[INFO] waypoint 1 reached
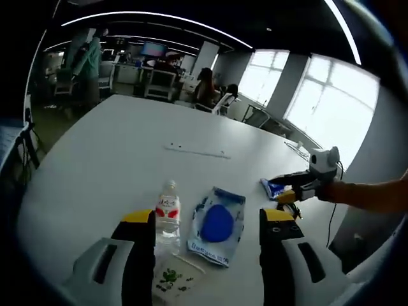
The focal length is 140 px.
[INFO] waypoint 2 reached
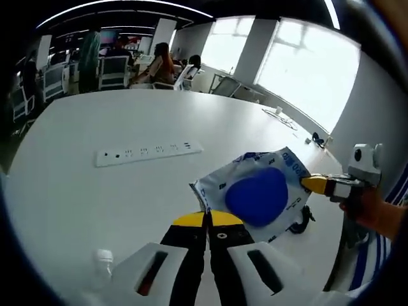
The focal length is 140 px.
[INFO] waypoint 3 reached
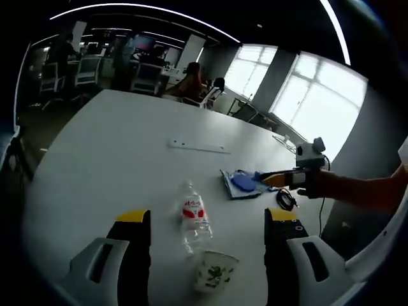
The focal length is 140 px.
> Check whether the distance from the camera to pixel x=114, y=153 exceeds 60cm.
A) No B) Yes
A
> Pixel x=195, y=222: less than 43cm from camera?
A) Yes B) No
A
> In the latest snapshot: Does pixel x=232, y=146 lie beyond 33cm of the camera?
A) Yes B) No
A
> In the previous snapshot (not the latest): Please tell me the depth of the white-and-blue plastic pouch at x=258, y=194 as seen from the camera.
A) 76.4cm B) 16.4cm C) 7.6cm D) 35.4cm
B
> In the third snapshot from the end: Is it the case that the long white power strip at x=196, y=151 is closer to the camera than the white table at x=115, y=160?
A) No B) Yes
A
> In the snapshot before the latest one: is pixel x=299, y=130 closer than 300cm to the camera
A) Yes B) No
A
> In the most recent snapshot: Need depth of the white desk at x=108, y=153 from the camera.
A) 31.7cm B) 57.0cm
A
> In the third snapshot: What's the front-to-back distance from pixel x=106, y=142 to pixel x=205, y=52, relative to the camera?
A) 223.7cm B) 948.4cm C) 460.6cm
C
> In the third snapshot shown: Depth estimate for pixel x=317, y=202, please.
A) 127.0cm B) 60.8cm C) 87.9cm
B
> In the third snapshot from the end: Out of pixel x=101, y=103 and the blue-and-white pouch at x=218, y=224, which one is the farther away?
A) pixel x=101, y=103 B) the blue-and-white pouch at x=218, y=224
A
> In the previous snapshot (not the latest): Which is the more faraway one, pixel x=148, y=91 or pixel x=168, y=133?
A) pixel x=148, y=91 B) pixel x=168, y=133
A
